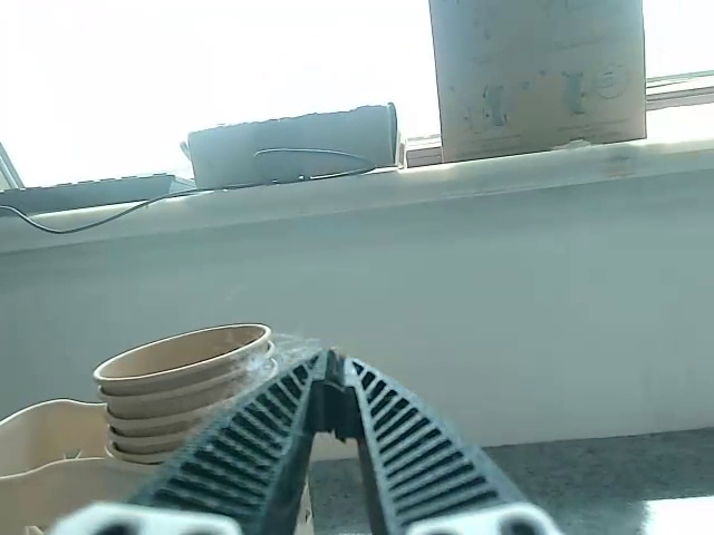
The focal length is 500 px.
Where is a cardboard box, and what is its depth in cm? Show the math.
Location: (539, 75)
Endpoints: (437, 81), (644, 63)
Apparent size = √((644 - 437)² + (81 - 63)²) = 208 px
True size ≈ 18.0 cm
Depth = focal length × true size / apparent size = 500 × 18.0 / 208 = 43.3 cm
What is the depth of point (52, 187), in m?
0.487
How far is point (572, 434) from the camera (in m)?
0.475
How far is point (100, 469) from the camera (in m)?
0.190
